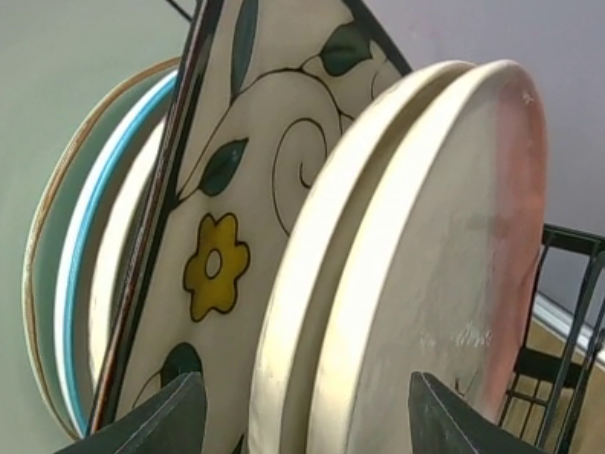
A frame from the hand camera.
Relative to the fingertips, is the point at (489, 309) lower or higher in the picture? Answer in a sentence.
The point at (489, 309) is higher in the picture.

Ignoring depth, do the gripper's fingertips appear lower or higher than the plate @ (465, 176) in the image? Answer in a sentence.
The gripper's fingertips are lower in the image.

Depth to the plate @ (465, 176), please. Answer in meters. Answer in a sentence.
The plate @ (465, 176) is at a depth of 0.193 m.

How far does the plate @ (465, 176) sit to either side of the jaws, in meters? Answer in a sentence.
With respect to the gripper tips, the lateral displacement of the plate @ (465, 176) is 0.051 m to the right.

